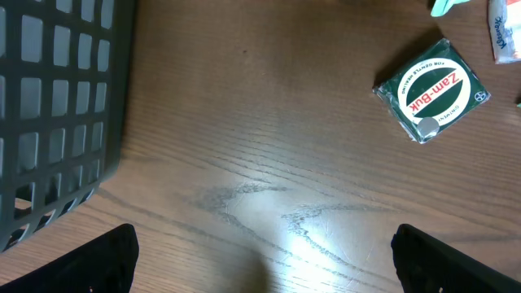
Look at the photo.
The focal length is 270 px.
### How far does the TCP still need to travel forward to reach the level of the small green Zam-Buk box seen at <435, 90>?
143 millimeters

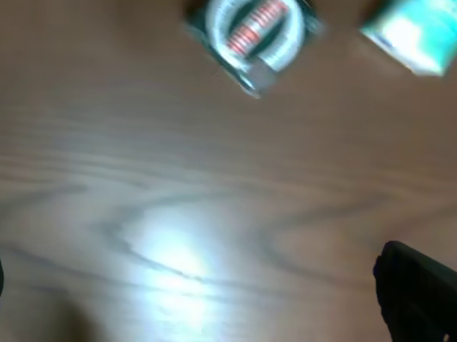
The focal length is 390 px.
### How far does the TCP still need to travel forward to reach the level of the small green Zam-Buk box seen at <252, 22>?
167 millimeters

